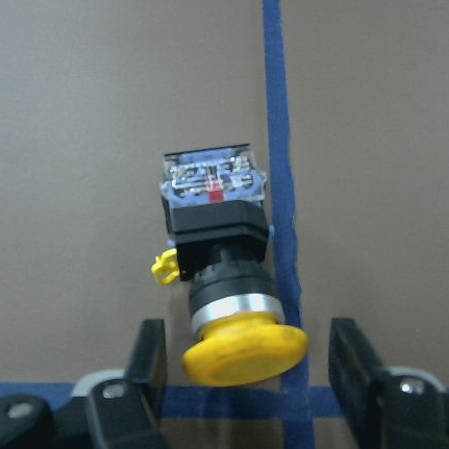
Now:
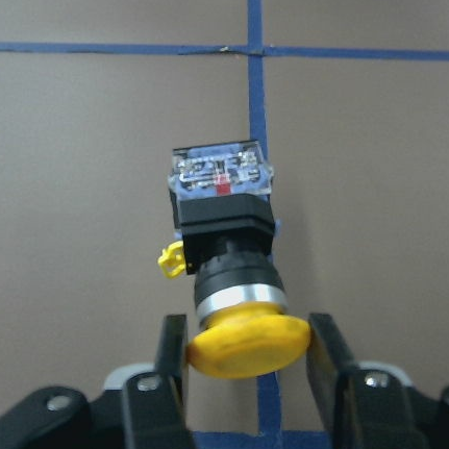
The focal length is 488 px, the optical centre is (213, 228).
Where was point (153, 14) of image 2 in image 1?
out of view
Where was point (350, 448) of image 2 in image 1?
on the gripper
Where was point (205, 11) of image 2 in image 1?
out of view
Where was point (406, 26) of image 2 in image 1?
out of view
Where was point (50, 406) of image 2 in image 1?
on the gripper
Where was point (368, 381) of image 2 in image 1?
on the gripper
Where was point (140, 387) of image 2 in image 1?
on the gripper
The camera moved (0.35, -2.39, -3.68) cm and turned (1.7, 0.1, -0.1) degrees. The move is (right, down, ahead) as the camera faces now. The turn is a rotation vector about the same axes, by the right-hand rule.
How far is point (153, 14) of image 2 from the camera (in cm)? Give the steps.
Match in image 1: out of view, so can't triangulate
Estimated depth ≈ 32.4 cm
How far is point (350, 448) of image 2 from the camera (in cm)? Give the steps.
Match in image 1: it moves with the camera, so can't triangulate
Estimated depth ≈ 10.4 cm
